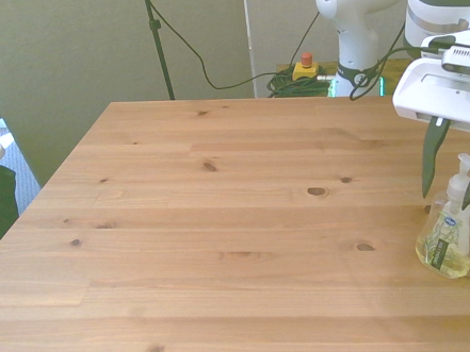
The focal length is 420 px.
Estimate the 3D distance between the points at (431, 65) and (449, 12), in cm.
7.2
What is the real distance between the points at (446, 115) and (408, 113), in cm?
5.3
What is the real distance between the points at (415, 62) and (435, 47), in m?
0.03
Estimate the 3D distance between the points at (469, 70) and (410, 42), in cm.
14.5
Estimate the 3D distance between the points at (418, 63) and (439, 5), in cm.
7.7
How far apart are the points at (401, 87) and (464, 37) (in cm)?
9.7
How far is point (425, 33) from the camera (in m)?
0.59
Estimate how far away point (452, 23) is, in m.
0.56
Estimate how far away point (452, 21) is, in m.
0.56
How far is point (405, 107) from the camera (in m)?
0.54
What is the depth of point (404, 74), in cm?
55.2
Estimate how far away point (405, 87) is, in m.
0.55
